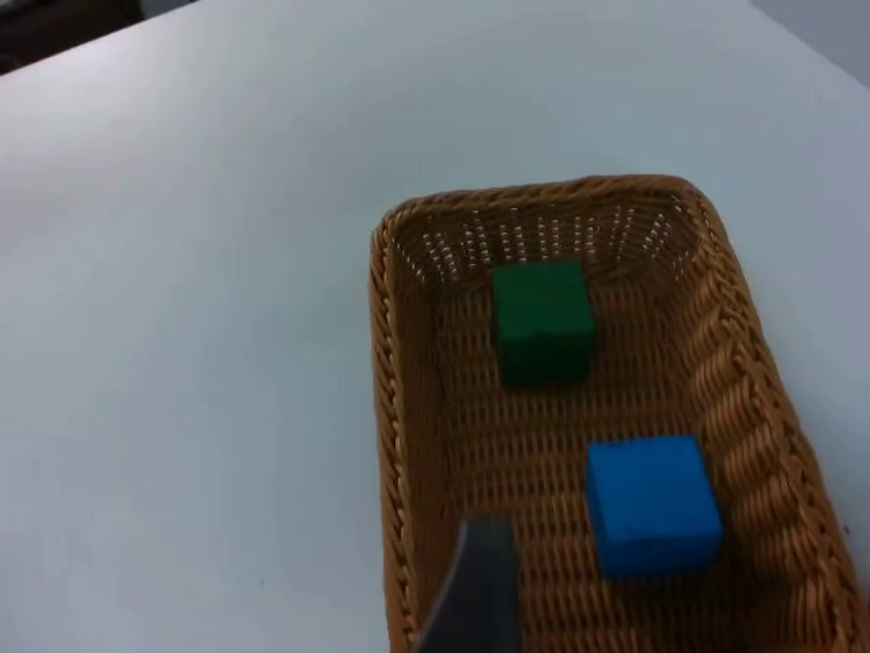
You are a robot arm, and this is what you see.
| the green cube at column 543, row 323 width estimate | 5.1 cm |
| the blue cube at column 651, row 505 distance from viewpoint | 37.0 cm |
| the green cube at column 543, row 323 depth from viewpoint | 42.9 cm |
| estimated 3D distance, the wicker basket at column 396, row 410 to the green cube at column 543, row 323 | 9.0 cm |
